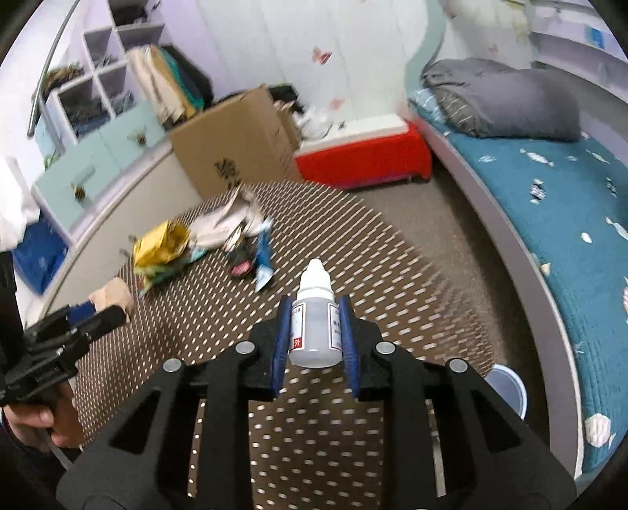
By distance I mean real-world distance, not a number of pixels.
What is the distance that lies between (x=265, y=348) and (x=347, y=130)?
1.490 m

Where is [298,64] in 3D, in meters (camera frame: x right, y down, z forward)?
(-0.113, -1.130, 1.242)

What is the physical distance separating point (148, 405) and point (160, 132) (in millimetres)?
1340

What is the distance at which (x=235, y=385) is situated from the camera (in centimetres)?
6.0

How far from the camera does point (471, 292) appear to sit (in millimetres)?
835

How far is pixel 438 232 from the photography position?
43.80 inches

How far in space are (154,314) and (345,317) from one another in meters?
0.291

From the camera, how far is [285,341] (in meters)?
0.089

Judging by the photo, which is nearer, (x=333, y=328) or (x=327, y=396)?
(x=333, y=328)

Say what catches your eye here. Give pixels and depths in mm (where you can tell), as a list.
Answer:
- teal cover [550, 195]
- white round container [506, 386]
- small white dropper bottle [314, 334]: 99 mm

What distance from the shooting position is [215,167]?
1.025 metres

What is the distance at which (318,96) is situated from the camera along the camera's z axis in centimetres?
139.4

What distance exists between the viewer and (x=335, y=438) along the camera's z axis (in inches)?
4.85

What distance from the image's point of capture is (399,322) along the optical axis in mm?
172

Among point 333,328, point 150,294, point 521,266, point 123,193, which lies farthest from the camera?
point 123,193

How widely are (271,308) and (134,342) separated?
0.708 feet

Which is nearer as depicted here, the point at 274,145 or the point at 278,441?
the point at 278,441

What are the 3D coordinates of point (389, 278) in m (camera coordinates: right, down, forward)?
(0.065, 0.032, 0.204)
